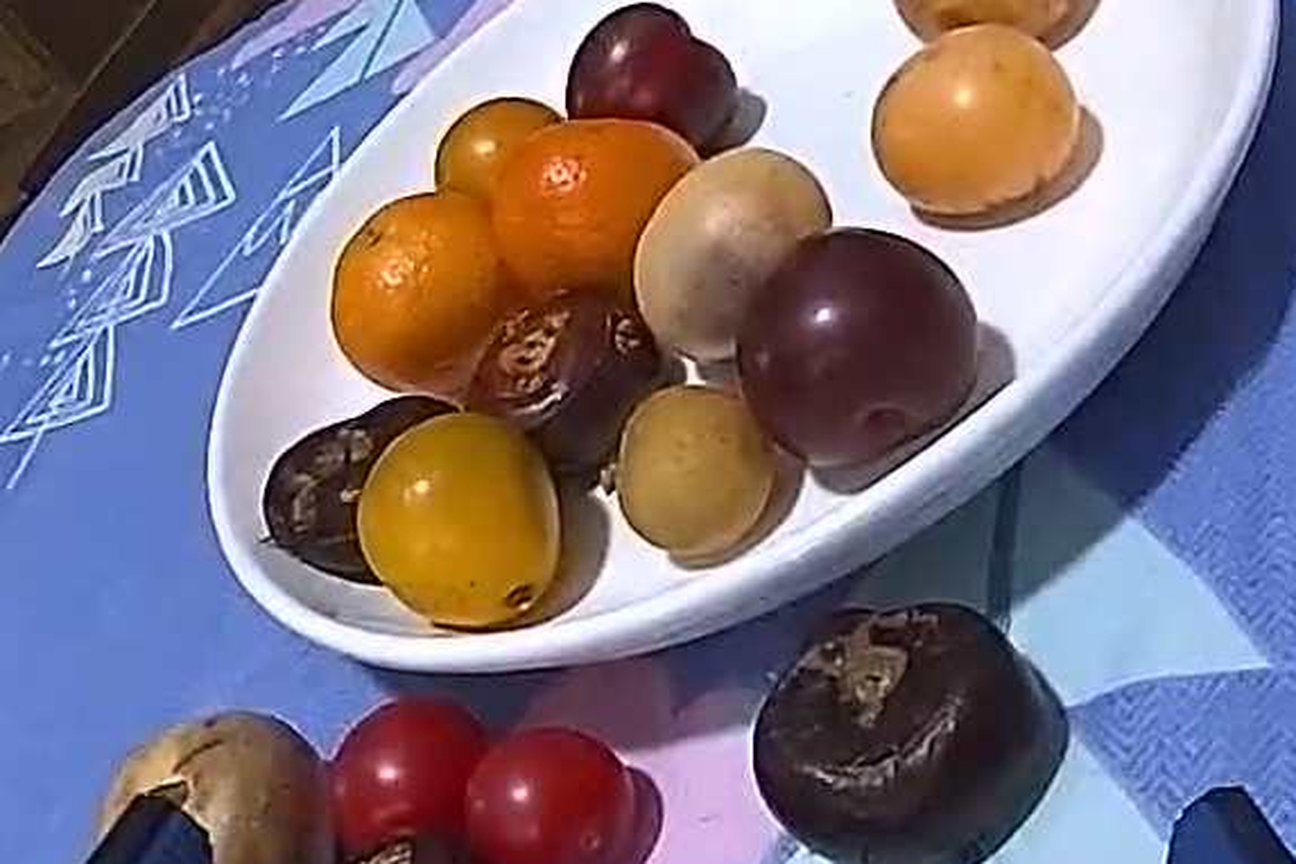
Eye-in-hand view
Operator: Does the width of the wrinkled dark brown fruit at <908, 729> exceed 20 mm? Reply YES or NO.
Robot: YES.
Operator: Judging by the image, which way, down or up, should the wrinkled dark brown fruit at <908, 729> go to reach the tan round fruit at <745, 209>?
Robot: Up.
